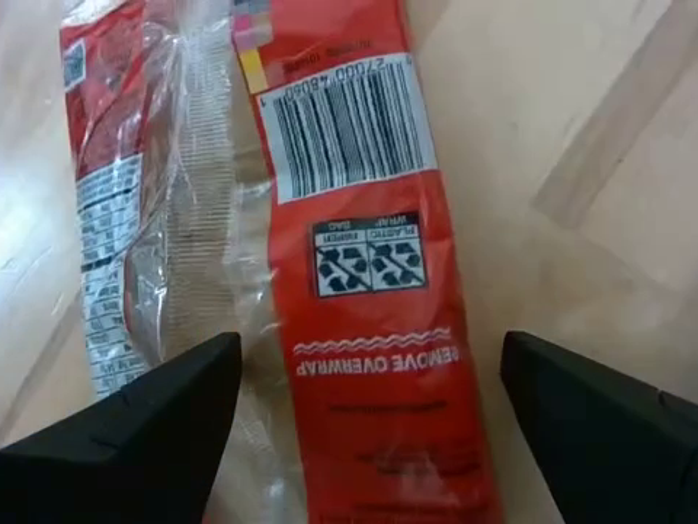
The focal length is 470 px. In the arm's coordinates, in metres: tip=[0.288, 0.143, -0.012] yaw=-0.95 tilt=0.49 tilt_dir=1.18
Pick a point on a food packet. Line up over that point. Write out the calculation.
Food packet: pixel (359, 219)
Spot straight below the gripper: (378, 348)
Error right in the image ≈ -0.001 m
Error up in the image ≈ 0.028 m
Image right, in the arm's axes = (cos(yaw), sin(yaw)) = (cos(-0.95), sin(-0.95)) = (0.582, -0.813)
Image up, in the arm's axes = (-sin(yaw), cos(yaw)) = (0.813, 0.582)
Move = error right * image right + error up * image up = -0.001 * (0.582, -0.813) + 0.028 * (0.813, 0.582) = (0.022, 0.017) m
Target = tip + move = (0.288, 0.143) + (0.022, 0.017) = (0.310, 0.160) m
Distance to move = sqrt(0.022^2 + 0.017^2) = 0.028 m
Lined up before the move (within 0.02 m)? 0.028 >= 0.02, so no
